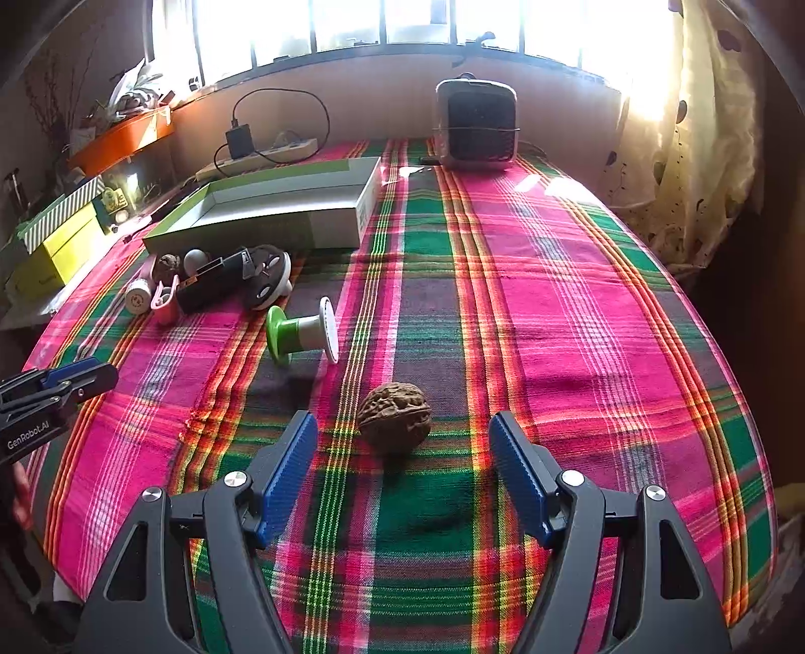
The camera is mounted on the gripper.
grip width for the brown walnut (cm): 3
front-most of the brown walnut, the small heater: brown walnut
